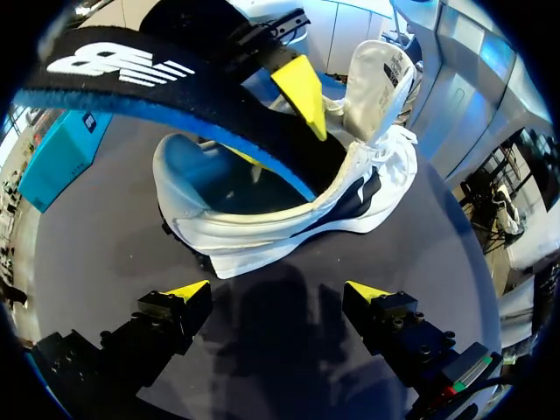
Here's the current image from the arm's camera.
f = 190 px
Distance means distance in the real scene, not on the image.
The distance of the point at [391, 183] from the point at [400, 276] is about 4.1 in.
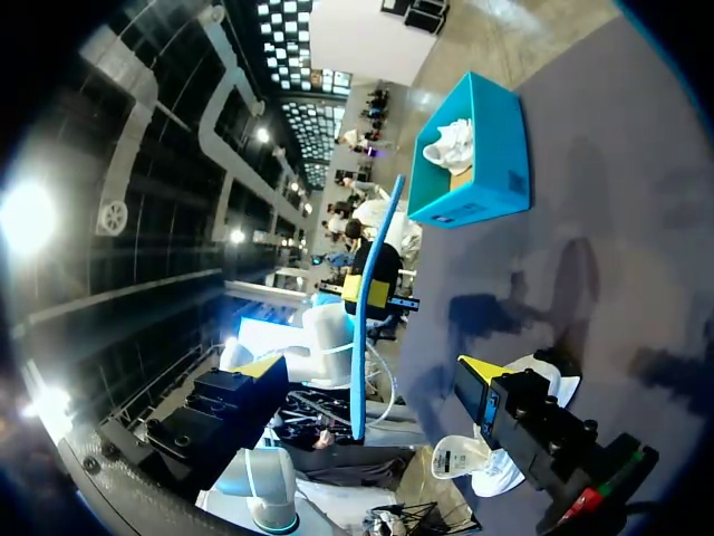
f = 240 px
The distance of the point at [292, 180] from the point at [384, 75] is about 178.6 in.
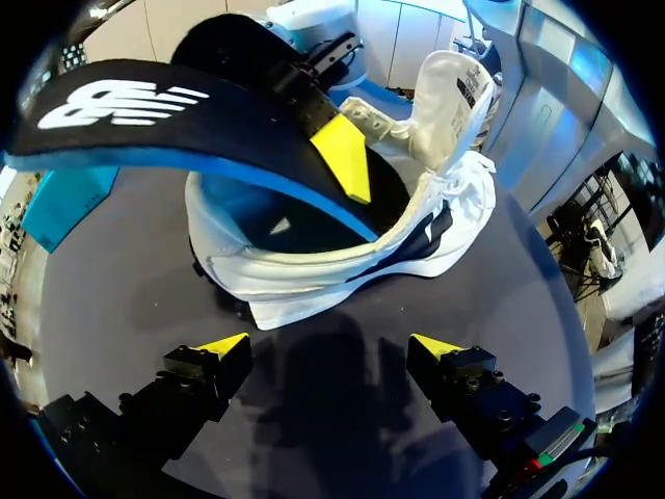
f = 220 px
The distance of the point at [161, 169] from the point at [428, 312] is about 16.5 in.
